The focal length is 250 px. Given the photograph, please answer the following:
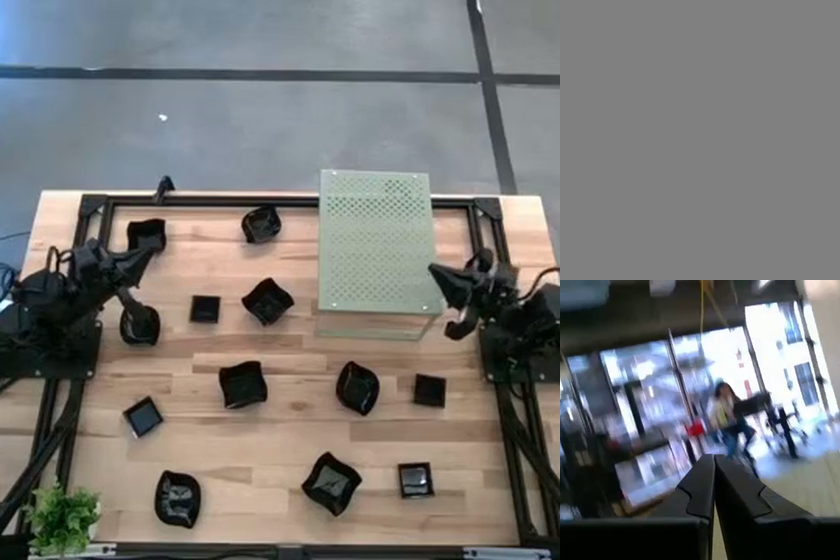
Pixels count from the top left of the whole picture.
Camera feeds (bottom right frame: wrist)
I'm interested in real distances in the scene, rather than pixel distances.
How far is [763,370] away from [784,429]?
130.2cm

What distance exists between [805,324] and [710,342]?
6.236 feet

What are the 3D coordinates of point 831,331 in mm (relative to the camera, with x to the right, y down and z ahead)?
(2323, -1559, 4485)

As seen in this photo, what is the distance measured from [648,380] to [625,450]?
10.743 ft

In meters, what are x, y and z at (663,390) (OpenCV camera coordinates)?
(-0.552, -0.445, 3.835)

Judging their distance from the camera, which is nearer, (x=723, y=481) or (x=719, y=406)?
(x=723, y=481)

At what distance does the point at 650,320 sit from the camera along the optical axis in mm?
3712

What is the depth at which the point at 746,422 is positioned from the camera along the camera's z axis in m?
2.946

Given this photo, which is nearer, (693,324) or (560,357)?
(560,357)

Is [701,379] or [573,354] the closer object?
[573,354]

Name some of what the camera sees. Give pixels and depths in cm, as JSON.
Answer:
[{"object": "person", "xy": [723, 412], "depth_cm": 272.8}]

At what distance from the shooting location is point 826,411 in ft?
15.427

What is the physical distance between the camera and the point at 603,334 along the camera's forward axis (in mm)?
3477

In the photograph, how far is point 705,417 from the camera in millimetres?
2680

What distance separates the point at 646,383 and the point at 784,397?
95.28 inches

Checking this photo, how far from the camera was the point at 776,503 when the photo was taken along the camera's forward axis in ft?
0.209

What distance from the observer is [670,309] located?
382.2 cm

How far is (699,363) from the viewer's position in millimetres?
4018
